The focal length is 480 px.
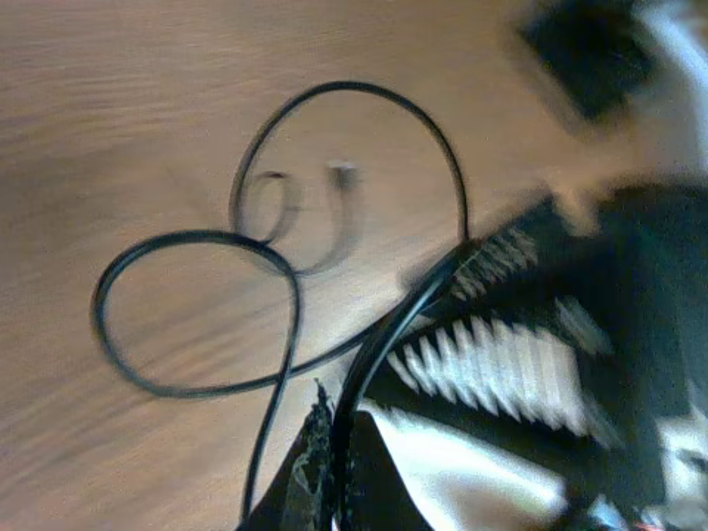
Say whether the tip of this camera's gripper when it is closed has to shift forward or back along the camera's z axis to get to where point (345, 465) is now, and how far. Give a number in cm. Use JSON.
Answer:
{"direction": "back", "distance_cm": 2.3}

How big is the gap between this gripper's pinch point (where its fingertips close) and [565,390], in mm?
52

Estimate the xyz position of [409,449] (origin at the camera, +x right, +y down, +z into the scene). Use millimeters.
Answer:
(46, 153, 398)

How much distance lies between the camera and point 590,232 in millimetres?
99

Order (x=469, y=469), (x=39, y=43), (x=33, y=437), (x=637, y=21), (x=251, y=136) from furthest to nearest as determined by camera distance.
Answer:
(x=469, y=469) > (x=251, y=136) > (x=39, y=43) > (x=33, y=437) > (x=637, y=21)

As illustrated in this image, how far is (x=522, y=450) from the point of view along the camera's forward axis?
0.372 ft

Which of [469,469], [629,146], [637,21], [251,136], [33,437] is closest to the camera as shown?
[637,21]

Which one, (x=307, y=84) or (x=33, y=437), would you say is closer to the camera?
(x=33, y=437)

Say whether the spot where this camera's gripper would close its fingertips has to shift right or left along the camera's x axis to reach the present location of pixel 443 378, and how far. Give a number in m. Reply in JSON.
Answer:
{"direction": "right", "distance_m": 0.025}

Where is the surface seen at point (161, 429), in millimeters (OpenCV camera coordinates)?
(-123, 105, 302)

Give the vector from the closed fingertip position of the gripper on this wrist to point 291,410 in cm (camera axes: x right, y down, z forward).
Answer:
(-4.4, 7.2, 25.4)

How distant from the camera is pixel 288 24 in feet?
1.272

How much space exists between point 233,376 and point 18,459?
128mm

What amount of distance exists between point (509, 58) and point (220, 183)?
1.227ft

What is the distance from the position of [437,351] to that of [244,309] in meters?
0.238

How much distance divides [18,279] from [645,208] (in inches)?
12.13

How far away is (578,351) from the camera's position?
10.5cm

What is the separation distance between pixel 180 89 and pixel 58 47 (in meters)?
0.076

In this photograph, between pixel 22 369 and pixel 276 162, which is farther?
pixel 276 162

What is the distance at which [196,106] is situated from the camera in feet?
1.115

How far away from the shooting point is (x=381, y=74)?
1.421ft

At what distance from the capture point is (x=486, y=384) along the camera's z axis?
0.119 meters

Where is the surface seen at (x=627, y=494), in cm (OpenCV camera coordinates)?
(5.8, 4.9, 10.1)

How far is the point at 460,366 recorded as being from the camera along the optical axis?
12.2 centimetres

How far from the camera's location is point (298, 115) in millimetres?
383

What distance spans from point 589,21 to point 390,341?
0.340 feet

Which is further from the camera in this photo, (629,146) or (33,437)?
(629,146)
